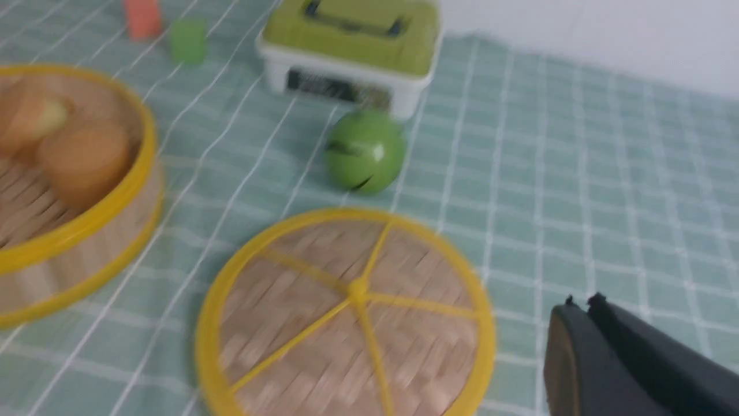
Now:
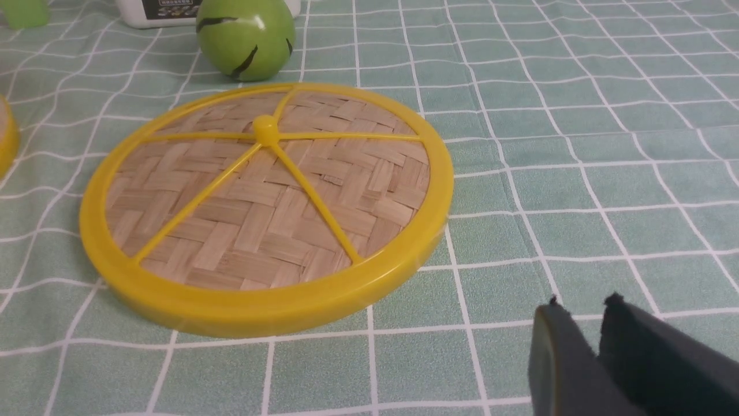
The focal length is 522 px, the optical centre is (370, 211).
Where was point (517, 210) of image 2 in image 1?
[535, 409]
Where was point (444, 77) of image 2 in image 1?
[515, 233]
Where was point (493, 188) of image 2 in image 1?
[523, 379]
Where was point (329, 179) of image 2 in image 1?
[394, 349]
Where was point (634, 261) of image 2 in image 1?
out of view
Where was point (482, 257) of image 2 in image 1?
out of view
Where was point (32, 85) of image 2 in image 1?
[178, 144]
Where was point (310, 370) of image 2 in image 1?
out of view
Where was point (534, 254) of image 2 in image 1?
out of view
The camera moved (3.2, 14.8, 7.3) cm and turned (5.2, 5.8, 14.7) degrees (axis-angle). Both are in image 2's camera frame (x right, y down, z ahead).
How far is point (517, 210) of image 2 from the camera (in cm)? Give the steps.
Same point in image 1: (535, 409)
Lens distortion: small
Without the rotation = (535, 409) rotated by (-5.2, -5.8, -14.7) degrees = (534, 415)
Shift in y = 415 - 210 = 205 px
Pixels from centre = 415 - 211 = 204 px
Depth = (focal length · move down - pixels from centre · move ahead) / shift = (522 · 14.8 - 204 · 7.3) / 205 = (7725.6 - 1489.2) / 205 = 6236.4 / 205 = 30.4 cm
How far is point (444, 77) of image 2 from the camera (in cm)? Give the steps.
Same point in image 1: (515, 233)
Lens distortion: small
Without the rotation = (515, 233) rotated by (-5.2, -5.8, -14.7) degrees = (467, 249)
Shift in y = 249 - 77 = 172 px
Pixels from centre = 249 - 211 = 38 px
Depth = (focal length · move down - pixels from centre · move ahead) / shift = (522 · 14.8 - 38 · 7.3) / 172 = (7725.6 - 277.4) / 172 = 7448.2 / 172 = 43.3 cm
